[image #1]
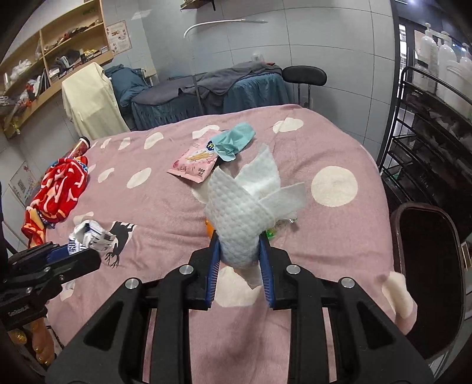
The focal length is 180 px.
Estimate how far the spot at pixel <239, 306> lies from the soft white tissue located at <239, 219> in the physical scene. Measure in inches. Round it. The distance from the soft white tissue located at <239, 219> to the spot at pixel <239, 306> is 4 inches.
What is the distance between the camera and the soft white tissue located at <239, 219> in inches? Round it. The soft white tissue located at <239, 219> has a depth from the camera of 4 inches.
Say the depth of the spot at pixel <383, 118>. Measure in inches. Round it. The estimated depth of the spot at pixel <383, 118> from the camera is 32 inches.
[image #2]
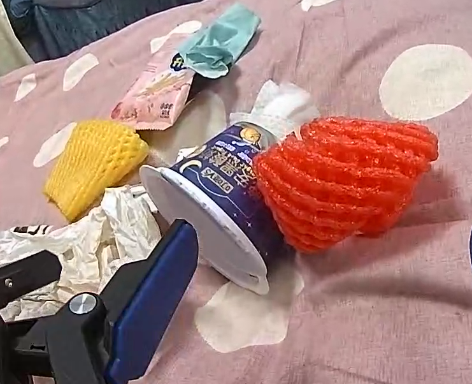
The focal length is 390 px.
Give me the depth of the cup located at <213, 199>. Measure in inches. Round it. The distance between the camera and the cup located at <213, 199> comes out to 7 inches.
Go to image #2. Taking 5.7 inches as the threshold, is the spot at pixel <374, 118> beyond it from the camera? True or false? True.
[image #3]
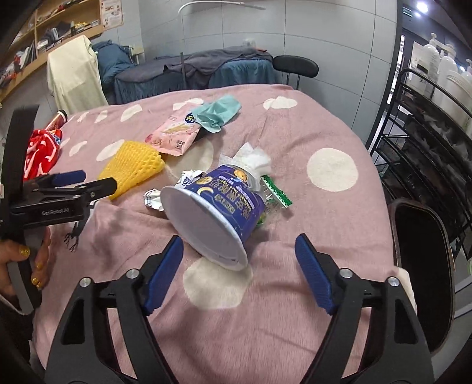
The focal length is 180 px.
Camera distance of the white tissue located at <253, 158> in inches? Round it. Relative to the camera, the white tissue located at <253, 158> sits at a depth of 8 inches.
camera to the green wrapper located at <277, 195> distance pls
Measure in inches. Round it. From where the picture was taken, the green wrapper located at <277, 195> is about 8 inches away.
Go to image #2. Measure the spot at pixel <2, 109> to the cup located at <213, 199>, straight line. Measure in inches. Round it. As the crow flies, the spot at pixel <2, 109> to the cup located at <213, 199> is 26 inches.
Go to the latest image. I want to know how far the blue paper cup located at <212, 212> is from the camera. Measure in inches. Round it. The distance between the lens and the blue paper cup located at <212, 212> is 4 inches.
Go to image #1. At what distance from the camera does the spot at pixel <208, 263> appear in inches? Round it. Looking through the camera, the spot at pixel <208, 263> is about 3 inches away.
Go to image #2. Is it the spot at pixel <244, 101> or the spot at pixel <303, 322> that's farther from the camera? Between the spot at pixel <244, 101> and the spot at pixel <303, 322>, the more distant from the lens is the spot at pixel <244, 101>.
